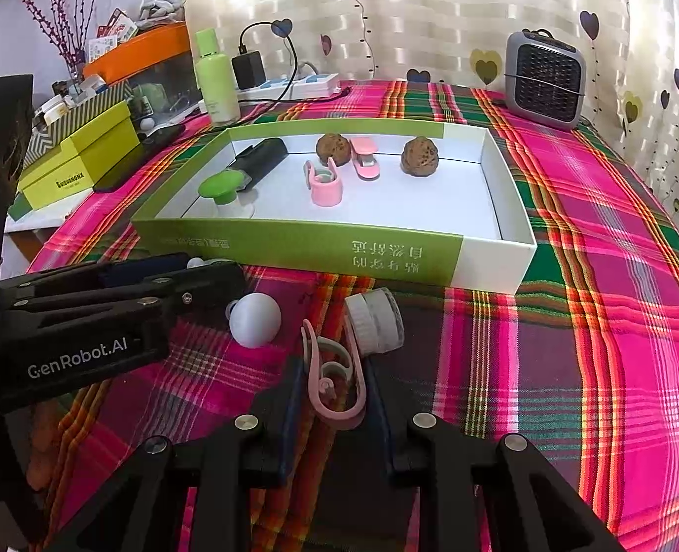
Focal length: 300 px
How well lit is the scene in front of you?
Brightly and fairly evenly lit
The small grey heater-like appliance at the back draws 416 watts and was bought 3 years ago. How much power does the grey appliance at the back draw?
It draws 416 watts.
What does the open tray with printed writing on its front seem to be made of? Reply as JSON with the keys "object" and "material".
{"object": "open tray", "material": "cardboard"}
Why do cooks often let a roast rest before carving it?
Resting helps the meat hold on to its juices when it is cut.
what is distance of the white ball seen at (x=255, y=320) to the camera
Reply in plain English.
The camera is 128mm from the white ball seen at (x=255, y=320).
What's the camera's distance to the white cap seen at (x=375, y=322)? Reply in plain English.
I'd estimate 117mm.
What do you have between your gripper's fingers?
A pink, curved clip-like object
